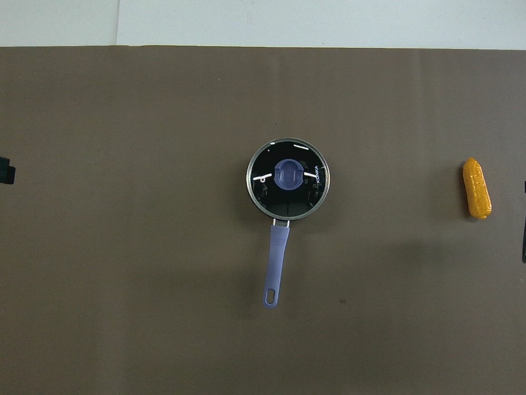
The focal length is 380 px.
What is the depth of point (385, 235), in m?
0.868
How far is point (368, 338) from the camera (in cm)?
84.7
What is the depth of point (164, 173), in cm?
88.7
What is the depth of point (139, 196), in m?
0.879
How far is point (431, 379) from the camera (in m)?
0.829
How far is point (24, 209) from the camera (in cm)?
86.2
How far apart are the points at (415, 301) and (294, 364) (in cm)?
30.1
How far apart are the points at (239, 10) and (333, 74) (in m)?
0.283
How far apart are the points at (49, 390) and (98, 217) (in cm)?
37.4
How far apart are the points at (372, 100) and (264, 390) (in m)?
0.705
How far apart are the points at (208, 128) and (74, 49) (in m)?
0.391
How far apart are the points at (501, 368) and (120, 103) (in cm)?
104.9
